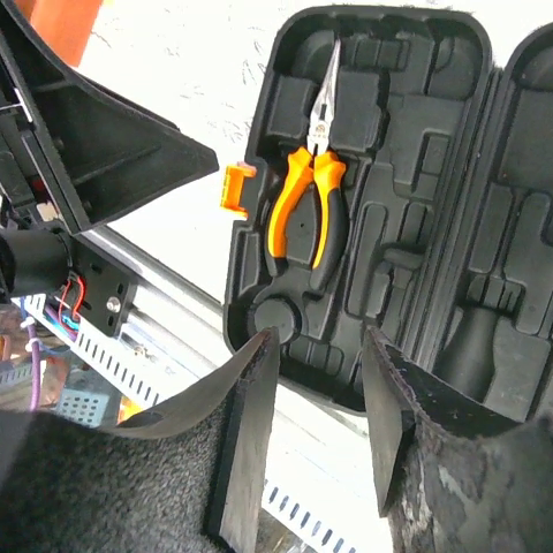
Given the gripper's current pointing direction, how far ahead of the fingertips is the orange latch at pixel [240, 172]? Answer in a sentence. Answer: Only counting the approach direction, the orange latch at pixel [240, 172] is forward of the fingertip plane by 20 centimetres.
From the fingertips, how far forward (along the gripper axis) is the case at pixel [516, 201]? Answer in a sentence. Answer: In the gripper's forward direction, the gap from the tips to the case at pixel [516, 201] measures 12 centimetres.
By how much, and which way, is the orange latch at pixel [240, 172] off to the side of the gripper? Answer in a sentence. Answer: Compared with the fingertips, the orange latch at pixel [240, 172] sits off to the side by 6 centimetres to the left.
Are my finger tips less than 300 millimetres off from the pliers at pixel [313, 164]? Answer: yes
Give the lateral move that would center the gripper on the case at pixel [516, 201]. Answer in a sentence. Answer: In the left-right direction, the case at pixel [516, 201] is displaced from the claw by 11 centimetres to the right.
